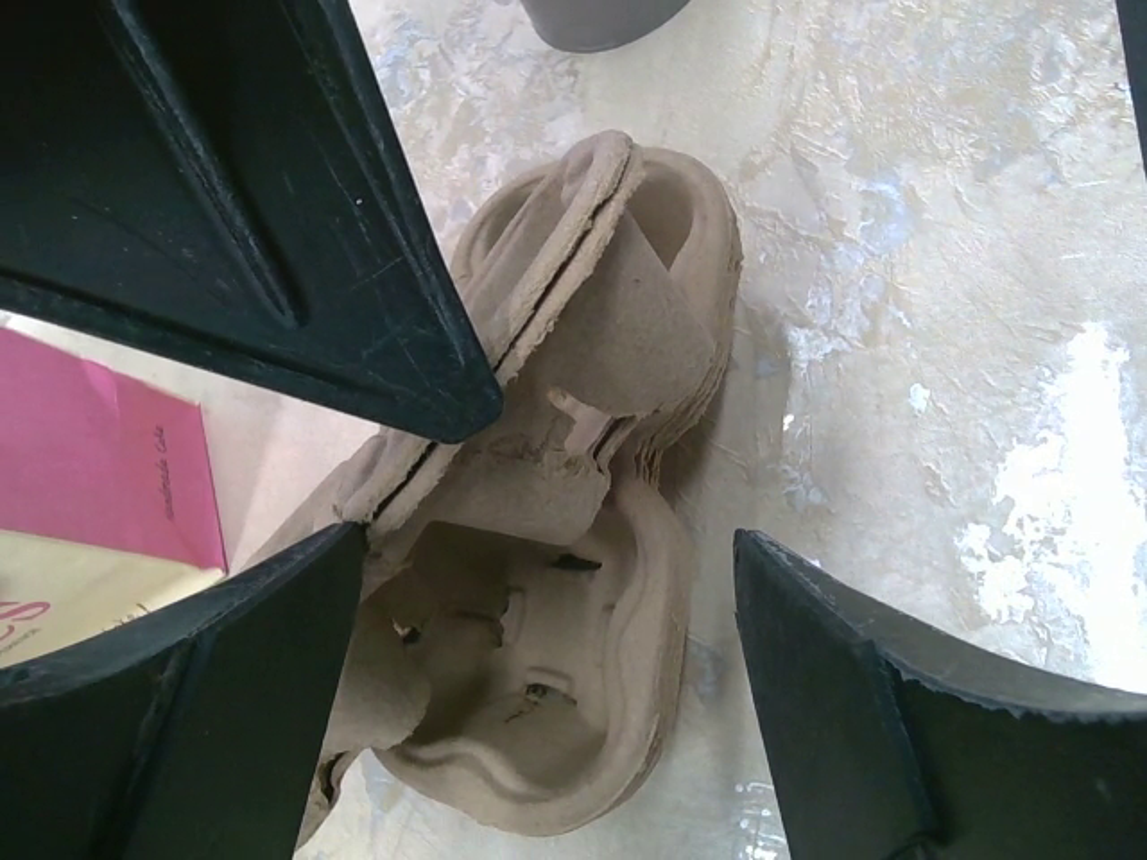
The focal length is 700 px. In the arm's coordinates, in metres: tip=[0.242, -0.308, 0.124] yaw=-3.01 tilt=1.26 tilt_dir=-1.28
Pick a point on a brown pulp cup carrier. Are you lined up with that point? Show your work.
Brown pulp cup carrier: pixel (511, 672)
Spot straight below the gripper: (640, 587)
Error right in the picture ≈ -0.063 m
Error up in the picture ≈ -0.020 m
Picture right, in the arm's axes = (cos(yaw), sin(yaw)) = (cos(-3.01), sin(-3.01)) = (-0.991, -0.131)
Picture up, in the arm's axes = (-sin(yaw), cos(yaw)) = (0.131, -0.991)
Move = error right · picture right + error up · picture up = -0.063 · (-0.991, -0.131) + (-0.020) · (0.131, -0.991) = (0.060, 0.028) m
Goal = tip + move = (0.242, -0.308) + (0.060, 0.028) = (0.302, -0.280) m
Distance to move = √(0.060² + 0.028²) = 0.066 m
Lined up (within 0.02 m)? 0.066 ≥ 0.02, so no
